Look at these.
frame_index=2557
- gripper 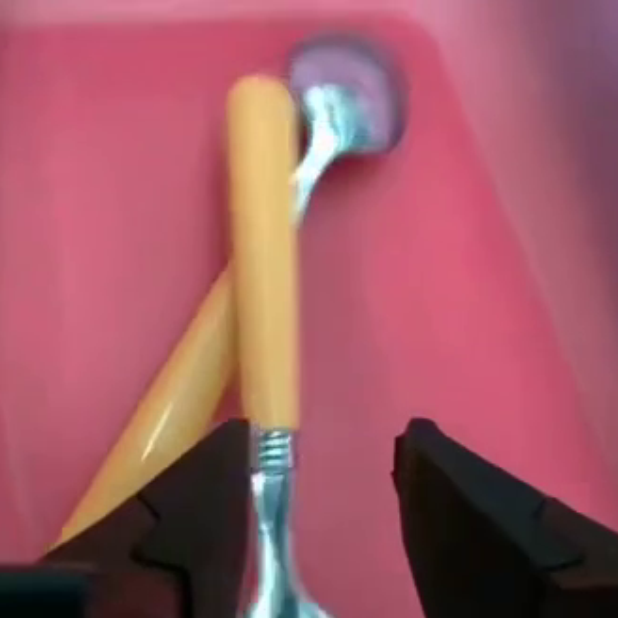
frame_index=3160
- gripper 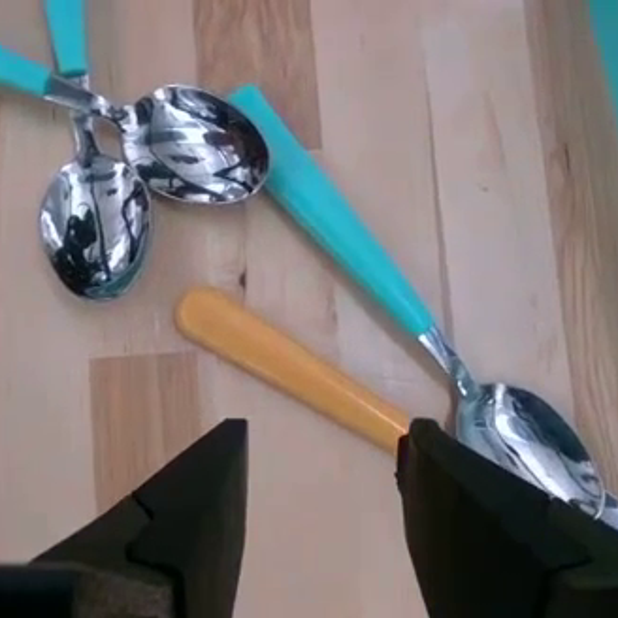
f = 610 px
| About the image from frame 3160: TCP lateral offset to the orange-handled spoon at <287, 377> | left 0.004 meters |
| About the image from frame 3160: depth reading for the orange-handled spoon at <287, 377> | 0.214 meters |
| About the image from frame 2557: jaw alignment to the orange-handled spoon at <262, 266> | left 0.012 meters, up 0.021 meters |
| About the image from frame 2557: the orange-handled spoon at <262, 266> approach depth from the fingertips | 0.049 meters |
